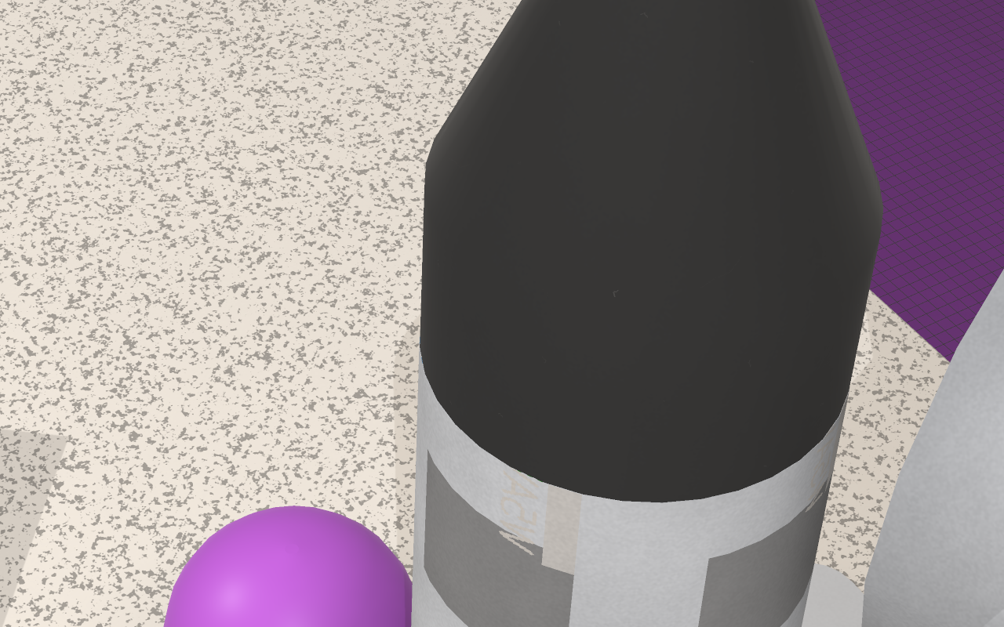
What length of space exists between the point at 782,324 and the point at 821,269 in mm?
11

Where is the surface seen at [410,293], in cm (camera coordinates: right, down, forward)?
(-2.5, -0.5, 64.5)

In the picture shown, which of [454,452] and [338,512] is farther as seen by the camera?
[338,512]

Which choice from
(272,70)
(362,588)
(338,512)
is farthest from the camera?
(272,70)

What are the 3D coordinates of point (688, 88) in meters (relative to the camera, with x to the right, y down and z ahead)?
(0.028, -0.033, 0.349)

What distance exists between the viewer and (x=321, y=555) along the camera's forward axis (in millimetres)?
499

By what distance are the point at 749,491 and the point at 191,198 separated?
1.031 feet

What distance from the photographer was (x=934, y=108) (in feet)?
6.966

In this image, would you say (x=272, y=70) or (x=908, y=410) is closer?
(x=908, y=410)

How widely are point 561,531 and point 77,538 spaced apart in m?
0.213

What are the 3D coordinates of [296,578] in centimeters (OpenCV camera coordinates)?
(-4.3, 5.6, 49.4)

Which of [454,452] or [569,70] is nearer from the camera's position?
[569,70]

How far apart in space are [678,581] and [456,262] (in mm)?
70

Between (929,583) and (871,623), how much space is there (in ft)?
0.068

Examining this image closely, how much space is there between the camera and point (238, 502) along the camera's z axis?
585 millimetres

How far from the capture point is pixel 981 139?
2093 millimetres

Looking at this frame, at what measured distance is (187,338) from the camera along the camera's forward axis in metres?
0.628

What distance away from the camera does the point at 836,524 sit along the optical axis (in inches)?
23.18

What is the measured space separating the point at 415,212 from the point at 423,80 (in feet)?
0.204

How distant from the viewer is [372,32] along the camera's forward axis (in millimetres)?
733

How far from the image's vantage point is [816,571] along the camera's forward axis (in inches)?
22.69

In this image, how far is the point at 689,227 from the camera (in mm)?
356

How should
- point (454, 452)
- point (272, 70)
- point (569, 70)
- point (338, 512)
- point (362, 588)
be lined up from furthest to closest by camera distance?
point (272, 70) → point (338, 512) → point (362, 588) → point (454, 452) → point (569, 70)
